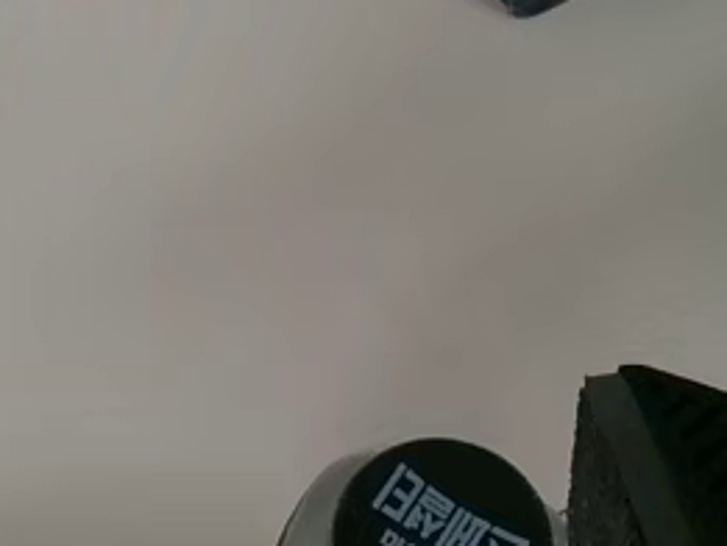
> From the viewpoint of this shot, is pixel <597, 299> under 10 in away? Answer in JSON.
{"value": false}
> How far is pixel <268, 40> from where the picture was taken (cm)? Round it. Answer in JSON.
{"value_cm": 46}
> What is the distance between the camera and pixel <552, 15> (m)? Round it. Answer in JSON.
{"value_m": 0.47}
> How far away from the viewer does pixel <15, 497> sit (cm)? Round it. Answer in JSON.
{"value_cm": 35}
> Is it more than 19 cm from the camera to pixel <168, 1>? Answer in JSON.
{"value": true}
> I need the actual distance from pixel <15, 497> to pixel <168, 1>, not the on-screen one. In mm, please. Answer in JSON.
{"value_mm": 224}
